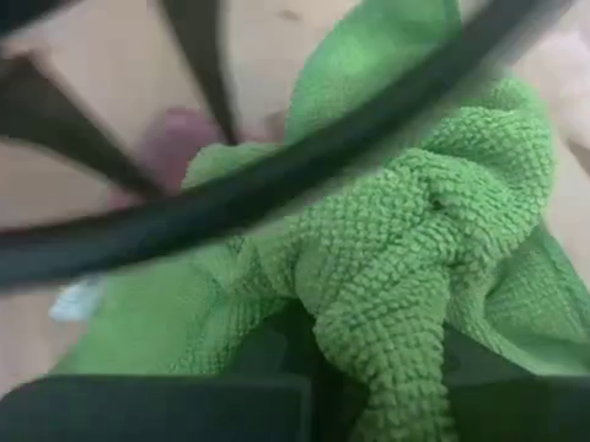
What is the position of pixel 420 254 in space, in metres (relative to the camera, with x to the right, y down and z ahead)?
(0.026, 0.007, 0.082)

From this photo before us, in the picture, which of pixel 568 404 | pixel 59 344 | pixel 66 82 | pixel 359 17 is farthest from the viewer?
pixel 66 82

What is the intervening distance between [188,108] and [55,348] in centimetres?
12.7

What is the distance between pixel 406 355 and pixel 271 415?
1.43 inches

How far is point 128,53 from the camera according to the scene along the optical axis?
219mm

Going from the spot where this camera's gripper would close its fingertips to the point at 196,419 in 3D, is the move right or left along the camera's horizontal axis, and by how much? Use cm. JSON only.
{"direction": "left", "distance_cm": 2.2}

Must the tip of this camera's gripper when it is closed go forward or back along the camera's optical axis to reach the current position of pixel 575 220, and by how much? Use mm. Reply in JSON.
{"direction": "forward", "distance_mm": 67}

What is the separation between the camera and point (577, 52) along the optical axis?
0.203m

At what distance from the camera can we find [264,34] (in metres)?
0.218

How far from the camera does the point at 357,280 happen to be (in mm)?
78

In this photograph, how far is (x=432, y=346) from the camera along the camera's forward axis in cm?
6.5

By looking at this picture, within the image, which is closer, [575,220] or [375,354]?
[375,354]

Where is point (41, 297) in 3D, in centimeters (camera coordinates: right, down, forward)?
(-11.3, 3.4, 17.9)

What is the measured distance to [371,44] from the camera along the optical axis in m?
0.121

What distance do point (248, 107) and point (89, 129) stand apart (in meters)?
0.076

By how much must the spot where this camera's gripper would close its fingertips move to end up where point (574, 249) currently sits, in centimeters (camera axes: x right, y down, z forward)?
(11.1, -0.6, 6.3)

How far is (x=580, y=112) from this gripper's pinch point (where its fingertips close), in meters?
0.170

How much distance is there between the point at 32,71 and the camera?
0.147 m

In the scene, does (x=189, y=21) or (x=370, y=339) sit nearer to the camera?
(x=370, y=339)

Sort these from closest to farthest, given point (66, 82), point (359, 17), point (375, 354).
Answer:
point (375, 354) < point (359, 17) < point (66, 82)

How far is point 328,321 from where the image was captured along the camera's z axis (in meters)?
0.073

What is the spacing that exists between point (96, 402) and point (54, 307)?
0.166m

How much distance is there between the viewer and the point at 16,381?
0.168 metres

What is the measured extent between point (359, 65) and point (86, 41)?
7.04 inches

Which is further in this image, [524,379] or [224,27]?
[224,27]

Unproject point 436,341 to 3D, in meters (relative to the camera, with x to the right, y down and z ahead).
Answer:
(0.024, 0.021, 0.067)
